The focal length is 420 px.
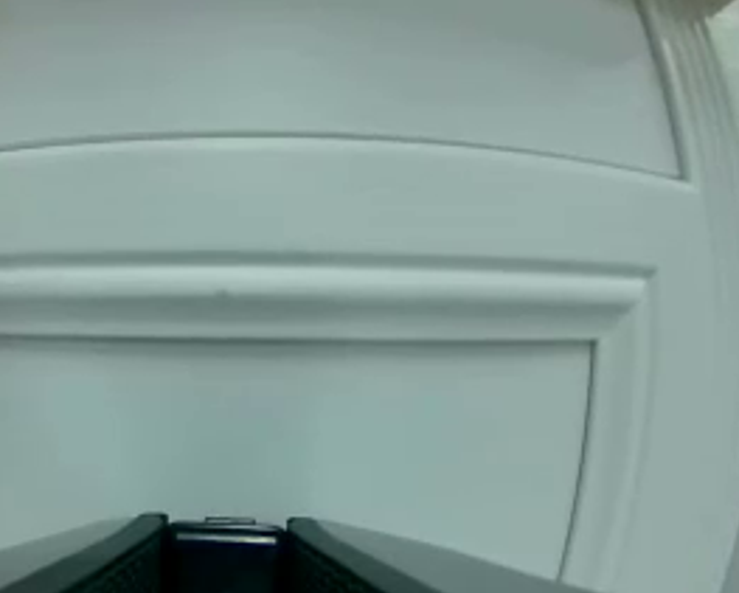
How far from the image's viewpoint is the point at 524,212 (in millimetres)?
143

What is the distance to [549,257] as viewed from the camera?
5.67 inches

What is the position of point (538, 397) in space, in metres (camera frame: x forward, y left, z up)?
(0.143, -0.057, -0.033)

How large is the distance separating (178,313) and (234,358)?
2.1cm

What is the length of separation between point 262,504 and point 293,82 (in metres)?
0.12

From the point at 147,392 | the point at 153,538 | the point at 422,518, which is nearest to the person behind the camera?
the point at 153,538

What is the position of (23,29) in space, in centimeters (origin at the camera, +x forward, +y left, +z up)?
(9.1, 10.0, 8.8)

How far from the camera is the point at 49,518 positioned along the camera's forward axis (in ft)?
0.32

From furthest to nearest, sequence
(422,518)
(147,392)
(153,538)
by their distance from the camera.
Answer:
(422,518)
(147,392)
(153,538)

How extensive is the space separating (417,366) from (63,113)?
129 millimetres

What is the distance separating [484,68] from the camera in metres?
0.13

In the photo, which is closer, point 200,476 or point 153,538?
point 153,538

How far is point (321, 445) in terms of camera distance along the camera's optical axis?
0.12 metres

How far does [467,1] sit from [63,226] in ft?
0.48

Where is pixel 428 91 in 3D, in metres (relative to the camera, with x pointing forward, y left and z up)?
(0.124, -0.019, 0.060)

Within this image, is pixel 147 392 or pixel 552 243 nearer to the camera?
pixel 147 392

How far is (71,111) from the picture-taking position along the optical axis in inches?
3.75

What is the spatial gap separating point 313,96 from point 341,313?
6.2 cm

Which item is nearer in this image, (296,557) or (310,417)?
(296,557)

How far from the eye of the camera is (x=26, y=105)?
0.09m

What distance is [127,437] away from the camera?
106 millimetres

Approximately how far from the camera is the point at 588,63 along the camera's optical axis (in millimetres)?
142

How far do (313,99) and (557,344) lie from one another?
11.0 centimetres
